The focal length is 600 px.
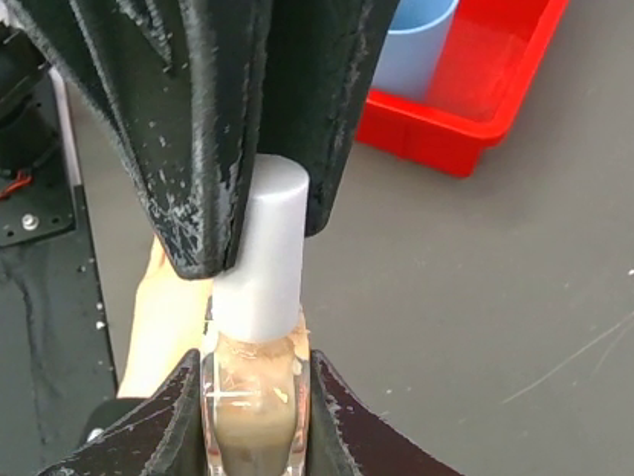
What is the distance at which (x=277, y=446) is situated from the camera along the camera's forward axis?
108mm

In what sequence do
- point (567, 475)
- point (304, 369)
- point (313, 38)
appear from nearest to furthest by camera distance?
1. point (313, 38)
2. point (304, 369)
3. point (567, 475)

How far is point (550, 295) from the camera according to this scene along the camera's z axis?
0.47m

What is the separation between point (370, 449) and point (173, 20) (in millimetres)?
66

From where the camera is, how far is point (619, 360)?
43.8cm

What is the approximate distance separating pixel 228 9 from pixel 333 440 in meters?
0.06

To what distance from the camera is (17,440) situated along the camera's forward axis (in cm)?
41.4

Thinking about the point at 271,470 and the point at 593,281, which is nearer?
the point at 271,470

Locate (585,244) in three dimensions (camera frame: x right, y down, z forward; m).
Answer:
(0.211, 0.006, 0.487)

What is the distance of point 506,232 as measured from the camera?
1.623 ft

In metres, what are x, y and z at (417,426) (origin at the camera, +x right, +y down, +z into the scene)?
(0.070, 0.133, 0.417)

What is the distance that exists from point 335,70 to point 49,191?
49.4 centimetres

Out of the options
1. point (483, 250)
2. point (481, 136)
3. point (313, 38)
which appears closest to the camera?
point (313, 38)

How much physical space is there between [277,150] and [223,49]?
3.1 cm

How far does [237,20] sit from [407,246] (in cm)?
42.9

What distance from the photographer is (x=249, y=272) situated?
0.327 feet

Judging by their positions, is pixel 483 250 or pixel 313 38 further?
pixel 483 250

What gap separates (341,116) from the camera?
3.70 inches

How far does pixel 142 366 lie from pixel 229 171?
354mm

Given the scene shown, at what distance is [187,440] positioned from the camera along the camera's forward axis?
0.09m

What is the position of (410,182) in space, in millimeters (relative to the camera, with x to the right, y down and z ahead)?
(78, -47, 522)

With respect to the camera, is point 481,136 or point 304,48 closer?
point 304,48

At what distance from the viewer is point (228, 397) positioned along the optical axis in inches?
4.19
